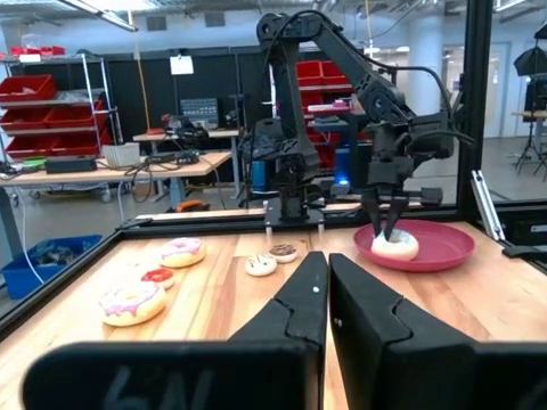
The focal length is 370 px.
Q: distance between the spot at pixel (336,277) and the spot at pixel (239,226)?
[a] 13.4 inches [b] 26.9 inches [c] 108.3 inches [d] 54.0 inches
b
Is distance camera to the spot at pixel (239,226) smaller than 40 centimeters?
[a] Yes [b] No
b
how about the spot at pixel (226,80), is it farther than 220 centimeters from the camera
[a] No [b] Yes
b
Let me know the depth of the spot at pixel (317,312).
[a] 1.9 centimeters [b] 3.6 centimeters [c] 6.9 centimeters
c
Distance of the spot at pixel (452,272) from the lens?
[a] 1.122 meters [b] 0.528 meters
b
